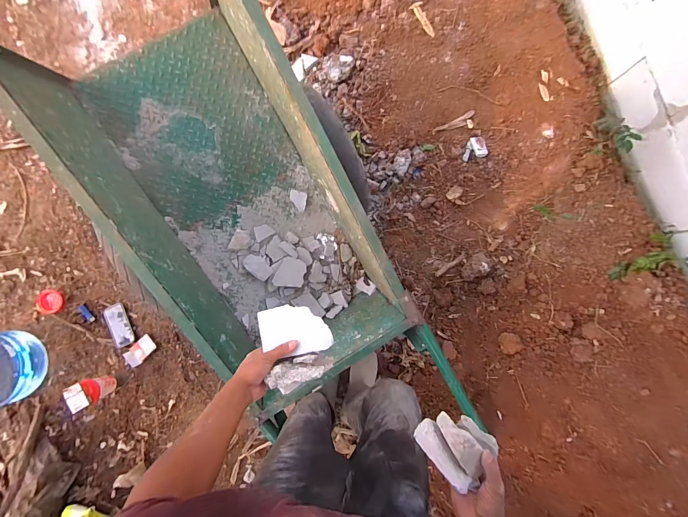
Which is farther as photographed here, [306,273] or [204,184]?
[306,273]

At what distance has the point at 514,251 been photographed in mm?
1246

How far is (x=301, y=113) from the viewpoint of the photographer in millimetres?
811

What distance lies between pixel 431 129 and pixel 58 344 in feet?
5.587

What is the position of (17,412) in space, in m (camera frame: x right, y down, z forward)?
(-1.322, 0.621, 1.373)

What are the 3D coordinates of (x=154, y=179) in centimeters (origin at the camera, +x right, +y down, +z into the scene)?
(-58.5, -24.2, 104.5)

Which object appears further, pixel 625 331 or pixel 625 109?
pixel 625 109

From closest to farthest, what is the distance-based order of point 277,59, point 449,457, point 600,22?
point 449,457
point 277,59
point 600,22

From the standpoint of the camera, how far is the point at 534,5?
49.31 inches

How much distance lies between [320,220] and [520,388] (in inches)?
36.57

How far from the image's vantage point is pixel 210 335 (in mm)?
916

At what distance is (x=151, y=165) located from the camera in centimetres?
103.8

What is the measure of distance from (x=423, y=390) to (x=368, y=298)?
1.411 feet

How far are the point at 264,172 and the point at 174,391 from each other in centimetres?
93.0

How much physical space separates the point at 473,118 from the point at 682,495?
1.399 m

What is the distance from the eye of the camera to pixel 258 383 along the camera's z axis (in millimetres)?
619

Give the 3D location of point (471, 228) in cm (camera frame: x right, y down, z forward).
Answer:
(48.6, -11.5, 129.6)

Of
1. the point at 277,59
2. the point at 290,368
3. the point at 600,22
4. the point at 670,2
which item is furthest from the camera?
the point at 600,22

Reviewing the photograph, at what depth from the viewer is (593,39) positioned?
4.307 ft

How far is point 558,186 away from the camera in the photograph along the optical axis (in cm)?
120.4

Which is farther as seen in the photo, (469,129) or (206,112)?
(469,129)

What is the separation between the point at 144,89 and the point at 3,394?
3.997 ft

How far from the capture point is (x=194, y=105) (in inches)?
40.68
